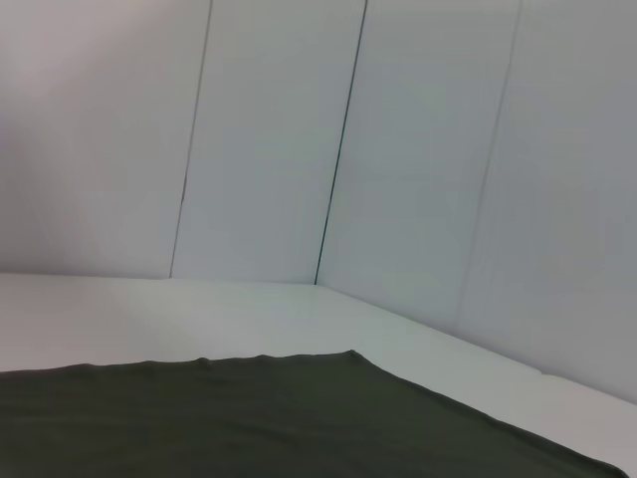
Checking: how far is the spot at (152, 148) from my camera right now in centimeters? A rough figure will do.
112

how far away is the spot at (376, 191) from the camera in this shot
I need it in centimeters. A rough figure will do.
133

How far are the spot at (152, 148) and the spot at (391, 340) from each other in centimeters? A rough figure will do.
55

